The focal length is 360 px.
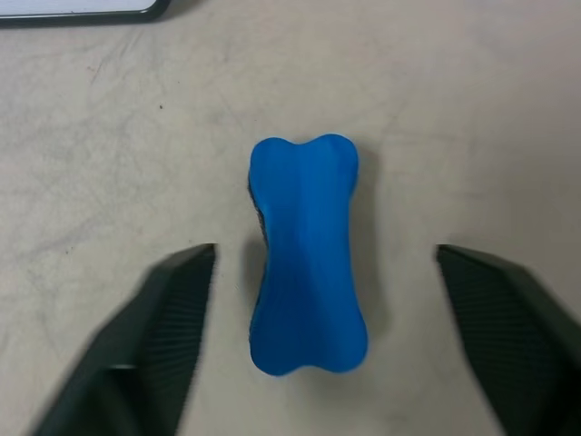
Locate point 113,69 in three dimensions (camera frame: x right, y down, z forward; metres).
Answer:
(-0.065, -0.056, 0.134)

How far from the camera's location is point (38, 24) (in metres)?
0.14

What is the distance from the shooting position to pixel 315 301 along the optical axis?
102 millimetres

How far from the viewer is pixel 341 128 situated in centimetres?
13.2

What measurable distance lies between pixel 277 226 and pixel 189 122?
0.179ft

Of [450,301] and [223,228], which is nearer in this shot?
[450,301]

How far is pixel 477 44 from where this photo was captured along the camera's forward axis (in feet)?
0.46

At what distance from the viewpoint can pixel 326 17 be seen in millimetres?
141

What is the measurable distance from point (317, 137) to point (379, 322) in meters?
0.06

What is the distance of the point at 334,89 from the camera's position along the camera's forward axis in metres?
0.14

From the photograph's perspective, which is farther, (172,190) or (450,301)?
(172,190)

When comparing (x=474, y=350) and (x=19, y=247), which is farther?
(x=19, y=247)

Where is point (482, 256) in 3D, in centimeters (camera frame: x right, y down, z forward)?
(4.8, 0.9, 8.6)

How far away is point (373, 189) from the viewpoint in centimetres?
12.7

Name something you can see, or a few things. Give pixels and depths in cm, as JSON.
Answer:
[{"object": "eraser", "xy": [308, 255], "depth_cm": 10.6}]

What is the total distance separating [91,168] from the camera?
0.13 m

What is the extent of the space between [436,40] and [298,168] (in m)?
0.08

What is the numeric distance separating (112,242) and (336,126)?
3.52 inches
